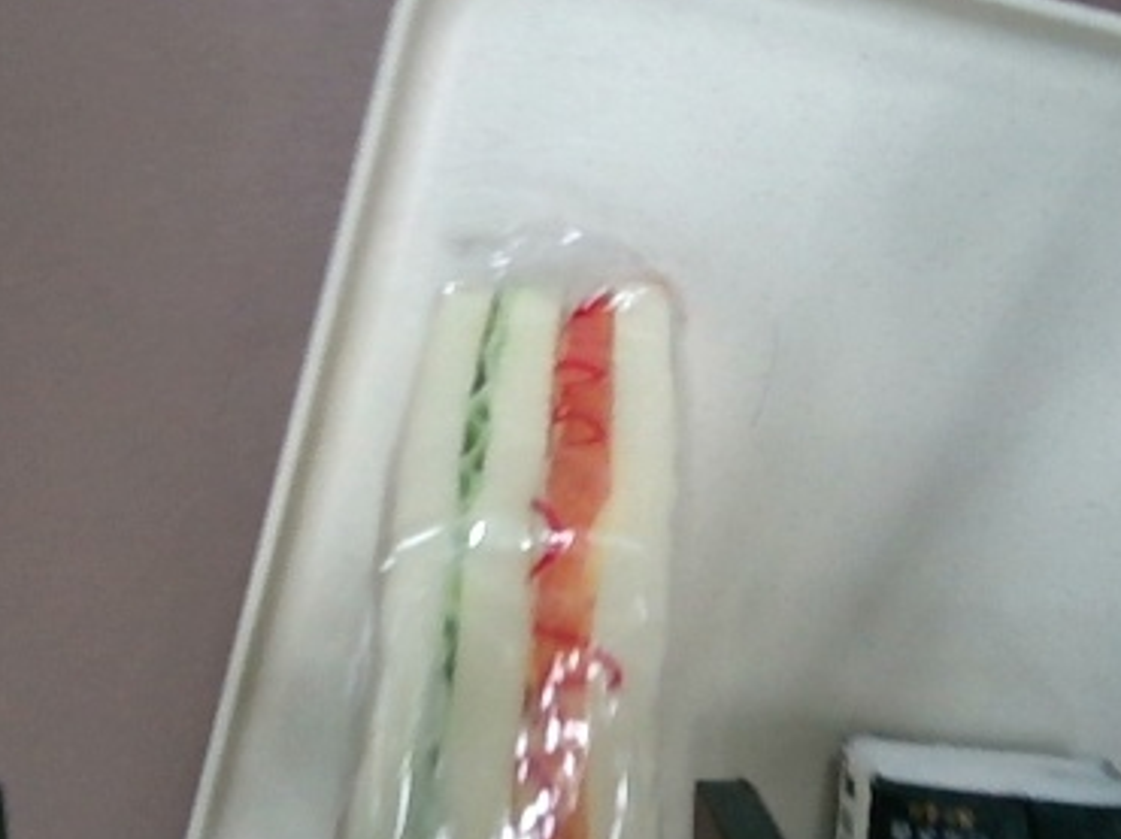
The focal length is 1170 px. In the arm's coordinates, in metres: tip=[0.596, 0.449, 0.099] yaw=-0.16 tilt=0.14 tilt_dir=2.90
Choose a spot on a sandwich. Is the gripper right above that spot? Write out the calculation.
Sandwich: at (528, 692)
Spot straight below the gripper: (406, 694)
Gap right in the image ≈ 0.020 m
Gap up in the image ≈ 0.001 m
Image right, in the arm's axes = (cos(yaw), sin(yaw)) = (cos(-0.16), sin(-0.16)) = (0.987, -0.159)
Image up, in the arm's axes = (-sin(yaw), cos(yaw)) = (0.159, 0.987)
Move = gap right · image right + gap up · image up = 0.020 · (0.987, -0.159) + 0.001 · (0.159, 0.987) = (0.020, -0.002) m
Goal = tip + move = (0.596, 0.449) + (0.020, -0.002) = (0.616, 0.447) m
Length of the move = √(0.020² + (-0.002)²) = 0.02010 m
Lined up (within 0.02 m)? 0.02010 ≥ 0.02, so no
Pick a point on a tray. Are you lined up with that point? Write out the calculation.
Tray: at (907, 271)
Spot straight below the gripper: (406, 694)
Gap right in the image ≈ 0.093 m
Gap up in the image ≈ 0.066 m
Image right, in the arm's axes = (cos(yaw), sin(yaw)) = (cos(-0.16), sin(-0.16)) = (0.987, -0.159)
Image up, in the arm's axes = (-sin(yaw), cos(yaw)) = (0.159, 0.987)
Move = gap right · image right + gap up · image up = 0.093 · (0.987, -0.159) + 0.066 · (0.159, 0.987) = (0.102, 0.050) m
Goal = tip + move = (0.596, 0.449) + (0.102, 0.050) = (0.698, 0.499) m
Length of the move = √(0.102² + 0.050²) = 0.114 m
Lined up (within 0.02 m)? 0.114 ≥ 0.02, so no
